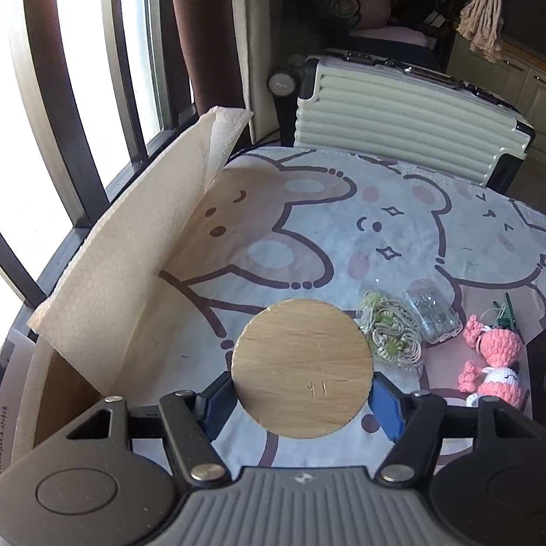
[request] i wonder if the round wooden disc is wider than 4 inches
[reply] nope
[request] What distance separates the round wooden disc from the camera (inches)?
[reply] about 5 inches
